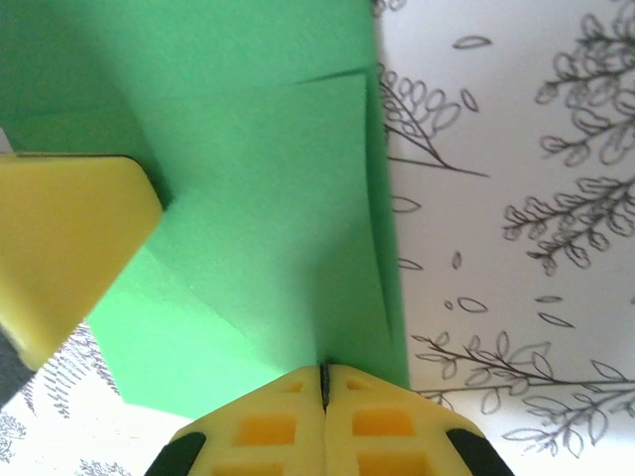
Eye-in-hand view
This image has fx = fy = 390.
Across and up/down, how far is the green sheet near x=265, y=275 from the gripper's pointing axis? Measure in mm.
Left by 14mm, up by 27mm
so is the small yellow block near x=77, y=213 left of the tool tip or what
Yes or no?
Yes
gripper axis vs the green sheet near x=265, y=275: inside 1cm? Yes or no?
No
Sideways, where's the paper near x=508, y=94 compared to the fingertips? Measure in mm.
Right by 27mm
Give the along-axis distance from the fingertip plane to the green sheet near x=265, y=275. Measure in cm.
Around 0.6cm
